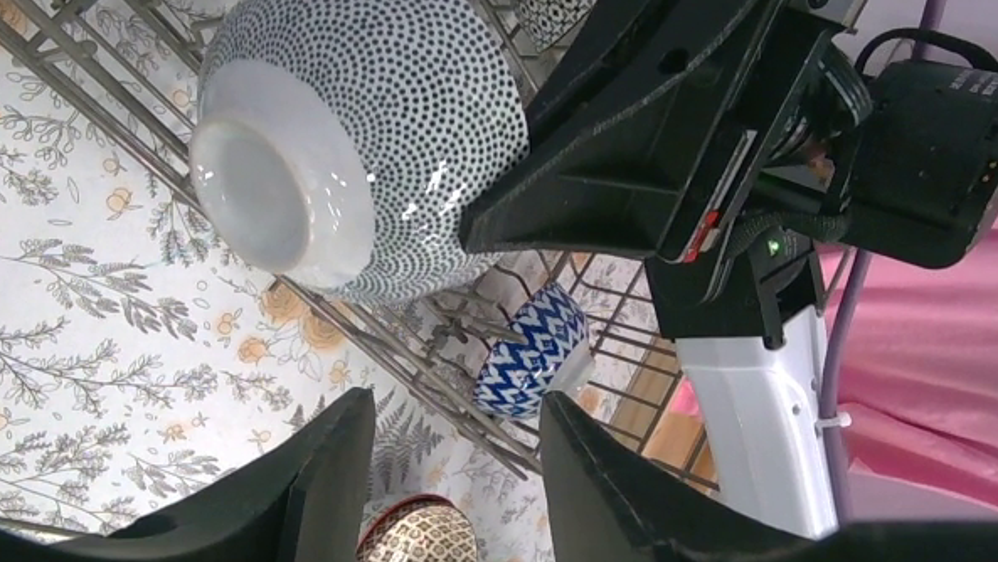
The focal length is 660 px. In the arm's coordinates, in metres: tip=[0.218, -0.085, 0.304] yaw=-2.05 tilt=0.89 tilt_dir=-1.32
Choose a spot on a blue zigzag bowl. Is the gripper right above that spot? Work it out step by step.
Blue zigzag bowl: pixel (554, 360)
Going straight down, the gripper lands at: (91, 214)
Gap right in the picture ≈ 0.251 m
Gap up in the picture ≈ -0.121 m
Picture right, in the arm's axes = (cos(yaw), sin(yaw)) = (cos(-2.05), sin(-2.05)) = (-0.461, -0.887)
Picture up, in the arm's axes = (-sin(yaw), cos(yaw)) = (0.887, -0.461)
Move = gap right · picture right + gap up · picture up = 0.251 · (-0.461, -0.887) + (-0.121) · (0.887, -0.461) = (-0.223, -0.167) m
Target = tip + move = (0.218, -0.085) + (-0.223, -0.167) = (-0.005, -0.252) m
Length of the move = √((-0.223)² + (-0.167)²) = 0.279 m
Lined up (within 0.02 m)? 0.279 ≥ 0.02, so no
